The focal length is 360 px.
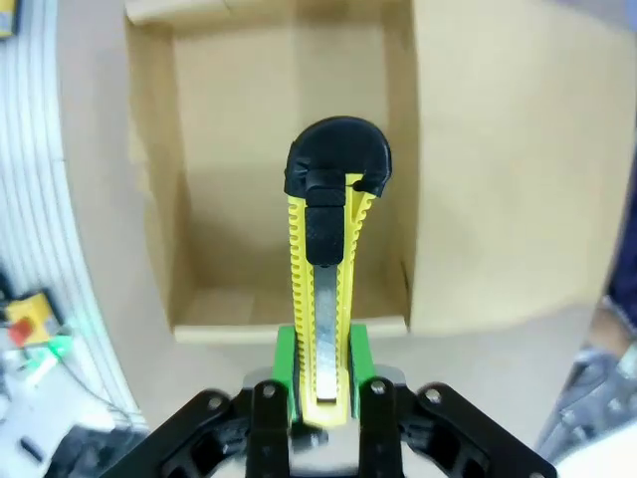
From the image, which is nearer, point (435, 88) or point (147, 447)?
point (147, 447)

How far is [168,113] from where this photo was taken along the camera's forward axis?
0.262 m

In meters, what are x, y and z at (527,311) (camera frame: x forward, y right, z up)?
(0.262, 0.172, -0.054)

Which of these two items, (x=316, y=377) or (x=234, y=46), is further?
(x=234, y=46)

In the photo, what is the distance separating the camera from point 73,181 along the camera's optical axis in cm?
29.6

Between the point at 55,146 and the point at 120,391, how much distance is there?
44.6 centimetres

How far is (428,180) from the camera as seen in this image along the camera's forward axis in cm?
21.8

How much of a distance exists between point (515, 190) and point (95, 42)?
0.373 meters

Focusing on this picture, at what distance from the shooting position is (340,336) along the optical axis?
0.444 feet

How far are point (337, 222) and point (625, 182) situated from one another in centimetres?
29.1

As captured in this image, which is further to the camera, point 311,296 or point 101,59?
point 101,59

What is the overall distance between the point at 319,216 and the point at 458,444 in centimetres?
8.1

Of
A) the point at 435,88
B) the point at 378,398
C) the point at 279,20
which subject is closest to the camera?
the point at 378,398

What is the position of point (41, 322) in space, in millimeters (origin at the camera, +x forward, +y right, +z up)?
(450, -446, -123)

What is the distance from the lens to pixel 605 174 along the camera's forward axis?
0.745ft

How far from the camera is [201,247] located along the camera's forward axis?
322 millimetres

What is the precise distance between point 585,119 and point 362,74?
0.598 feet

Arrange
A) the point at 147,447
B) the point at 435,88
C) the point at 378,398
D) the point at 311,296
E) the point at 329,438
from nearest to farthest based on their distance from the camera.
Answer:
the point at 147,447 < the point at 378,398 < the point at 311,296 < the point at 435,88 < the point at 329,438

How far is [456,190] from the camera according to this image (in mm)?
220

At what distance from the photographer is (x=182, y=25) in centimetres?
24.0

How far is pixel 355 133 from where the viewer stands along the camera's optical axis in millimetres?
107

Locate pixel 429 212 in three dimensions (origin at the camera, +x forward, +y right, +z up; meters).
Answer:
(0.225, 0.071, 0.021)

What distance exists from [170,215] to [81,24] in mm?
215
